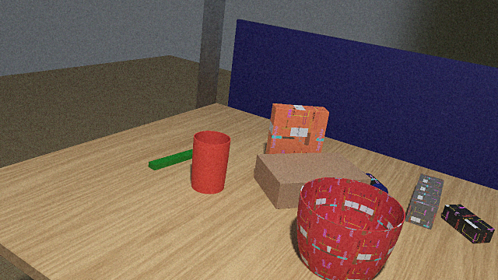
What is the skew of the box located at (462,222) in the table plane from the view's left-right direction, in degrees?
75
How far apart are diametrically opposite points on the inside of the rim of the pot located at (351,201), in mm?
184
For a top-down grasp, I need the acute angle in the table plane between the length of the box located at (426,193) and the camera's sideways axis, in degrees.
62
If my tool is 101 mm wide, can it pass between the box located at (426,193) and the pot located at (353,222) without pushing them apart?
Yes
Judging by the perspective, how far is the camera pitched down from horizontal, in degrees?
21
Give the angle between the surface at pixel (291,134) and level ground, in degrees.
90
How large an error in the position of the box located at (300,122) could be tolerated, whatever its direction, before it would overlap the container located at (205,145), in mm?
145
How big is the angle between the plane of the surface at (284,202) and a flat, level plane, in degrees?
90
